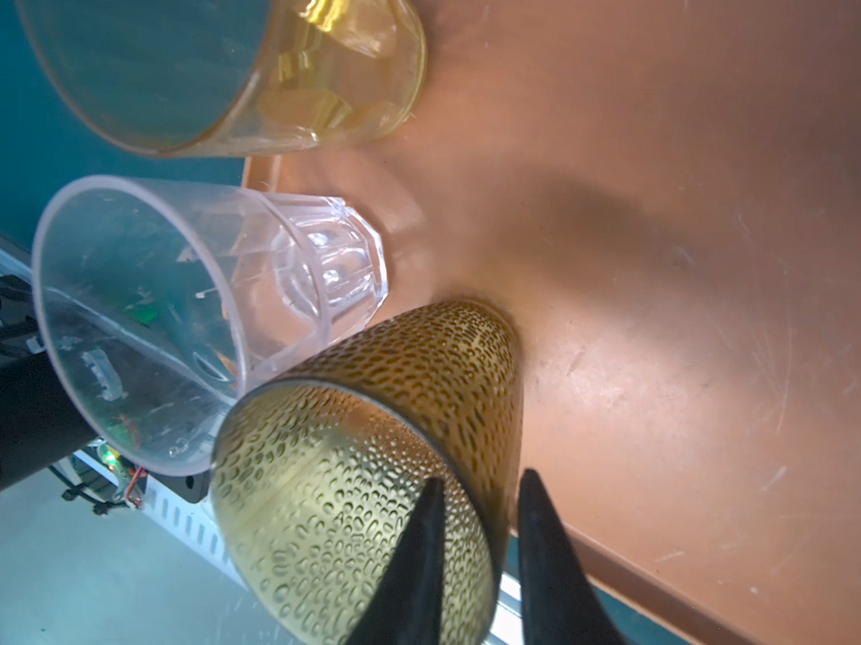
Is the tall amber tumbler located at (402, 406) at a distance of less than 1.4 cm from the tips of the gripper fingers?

Nope.

